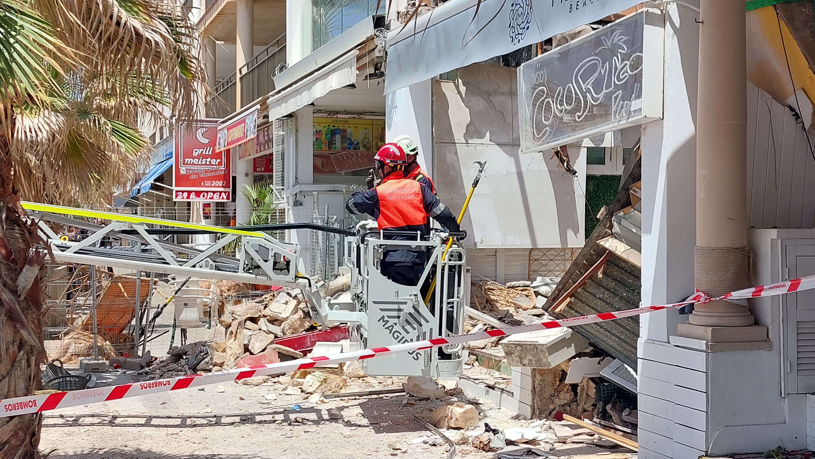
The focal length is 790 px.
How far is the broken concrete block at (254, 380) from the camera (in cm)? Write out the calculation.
Edges: (238, 382), (269, 378)
Physical size ~ 36.2 cm
Apparent size = sqrt((269 - 238)**2 + (382 - 378)**2) = 31 px
Depth = focal length * physical size / apparent size = 790 * 36.2 / 31 = 922.5 cm
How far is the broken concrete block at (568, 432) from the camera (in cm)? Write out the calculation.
Edges: (554, 432), (593, 433)
Physical size ~ 31.3 cm
Apparent size = sqrt((593 - 554)**2 + (433 - 432)**2) = 39 px
Depth = focal length * physical size / apparent size = 790 * 31.3 / 39 = 634.0 cm
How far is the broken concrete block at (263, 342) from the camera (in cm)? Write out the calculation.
Edges: (252, 353), (272, 333)
Physical size ~ 34.3 cm
Apparent size = sqrt((272 - 252)**2 + (353 - 333)**2) = 28 px
Depth = focal length * physical size / apparent size = 790 * 34.3 / 28 = 967.7 cm
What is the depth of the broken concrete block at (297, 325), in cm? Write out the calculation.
Edges: (280, 327), (310, 320)
Physical size ~ 39.5 cm
Apparent size = sqrt((310 - 280)**2 + (327 - 320)**2) = 31 px
Depth = focal length * physical size / apparent size = 790 * 39.5 / 31 = 1006.6 cm
